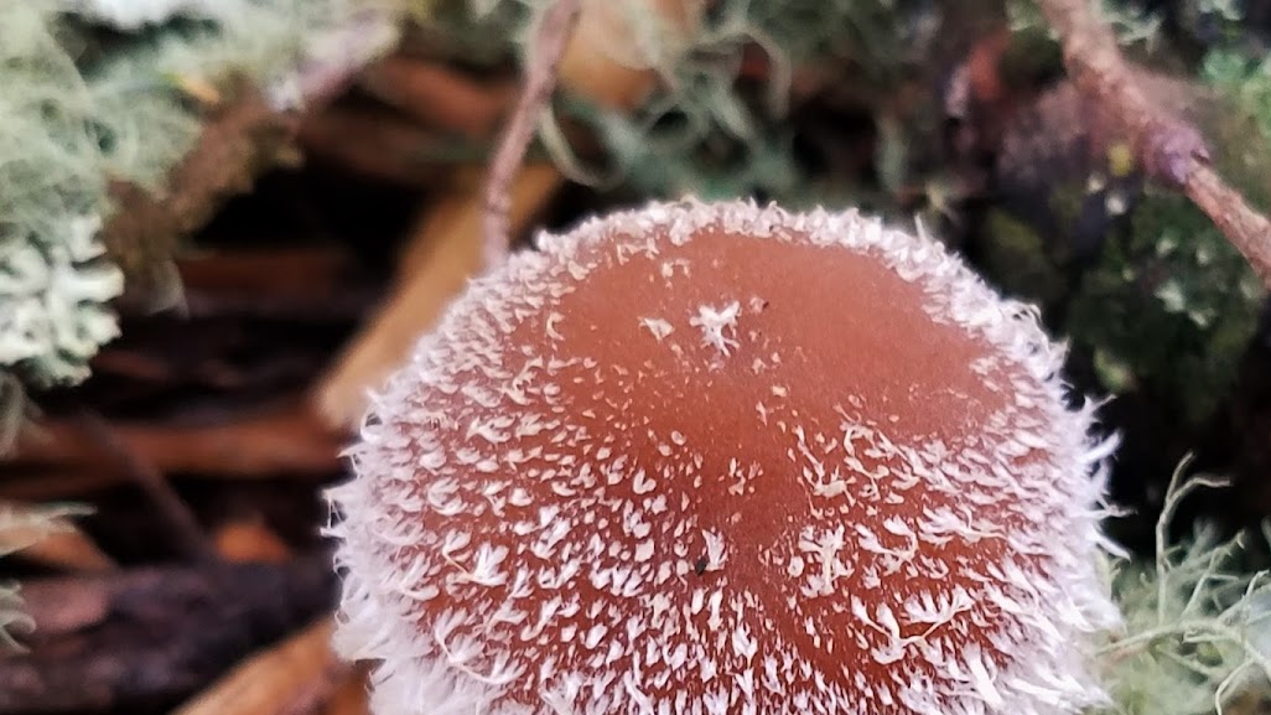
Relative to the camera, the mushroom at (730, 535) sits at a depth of 100 millimeters.
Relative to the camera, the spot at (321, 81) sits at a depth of 136 millimeters.
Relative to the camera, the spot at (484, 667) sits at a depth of 101 millimeters.
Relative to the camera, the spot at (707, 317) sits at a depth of 104 millimeters.
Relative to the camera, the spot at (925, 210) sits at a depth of 139 millimeters.
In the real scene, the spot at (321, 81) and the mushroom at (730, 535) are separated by 56 millimeters, point to point.
